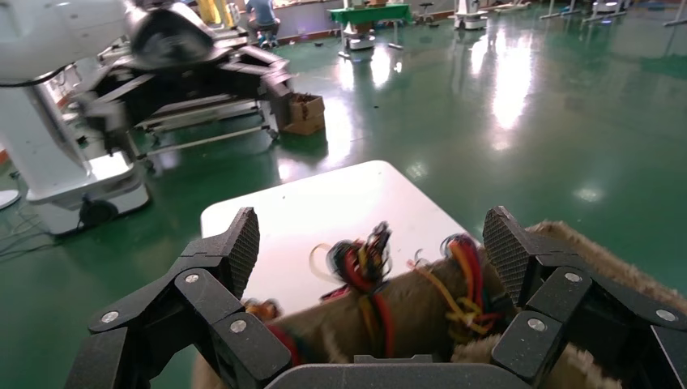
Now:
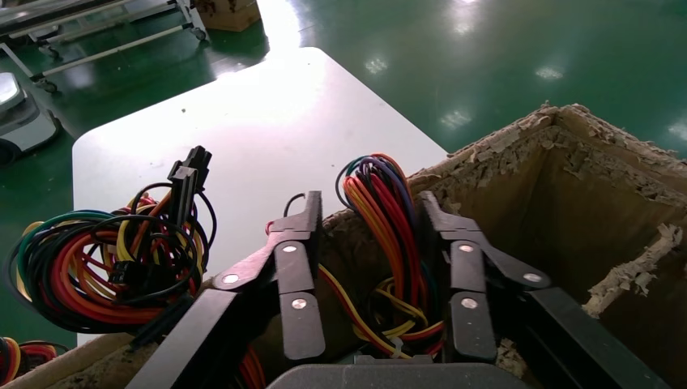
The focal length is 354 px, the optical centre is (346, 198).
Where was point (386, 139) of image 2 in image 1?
[440, 235]
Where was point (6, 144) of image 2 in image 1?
[109, 206]
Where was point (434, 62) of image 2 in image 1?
[474, 176]
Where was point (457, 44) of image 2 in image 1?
[496, 164]
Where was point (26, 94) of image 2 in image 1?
[134, 169]
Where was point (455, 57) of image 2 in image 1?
[493, 174]
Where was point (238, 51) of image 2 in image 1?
[303, 150]
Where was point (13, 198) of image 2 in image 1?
[103, 252]
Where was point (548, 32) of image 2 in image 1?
[579, 159]
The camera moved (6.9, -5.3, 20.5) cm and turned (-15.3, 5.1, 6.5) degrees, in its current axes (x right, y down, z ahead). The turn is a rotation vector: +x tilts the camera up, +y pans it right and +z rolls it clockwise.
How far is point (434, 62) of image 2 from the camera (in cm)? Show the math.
In image 1: (474, 176)
Lens distortion: small
Corrected for the turn = (474, 176) rotated by (15.3, -5.1, -6.5) degrees = (437, 66)
Shift in y = 66 - 62 = 4 px, too small to triangulate
Estimated depth ≈ 207.3 cm
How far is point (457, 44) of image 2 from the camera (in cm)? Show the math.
In image 1: (496, 164)
Lens distortion: small
Corrected for the turn = (496, 164) rotated by (15.3, -5.1, -6.5) degrees = (459, 51)
Shift in y = 51 - 44 = 7 px, too small to triangulate
Estimated depth ≈ 216.3 cm
